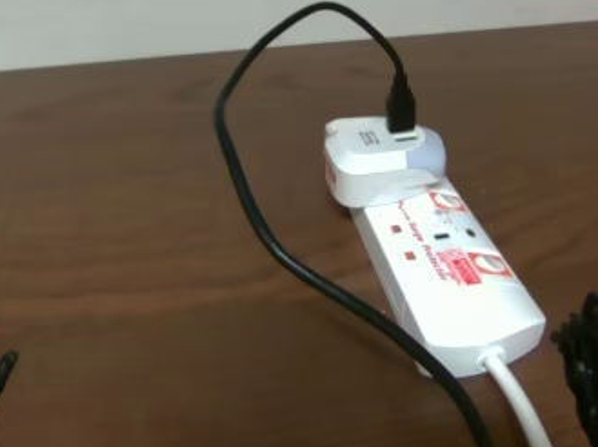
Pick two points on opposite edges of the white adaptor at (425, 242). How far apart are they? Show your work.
True size ~ 15.3 cm
Opposite edges: (353, 118), (491, 355)
Size in the image = sqrt((491 - 353)**2 + (355 - 118)**2) = 274 px
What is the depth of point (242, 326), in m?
0.31
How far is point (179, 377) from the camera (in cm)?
28.3
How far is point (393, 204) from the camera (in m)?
0.34
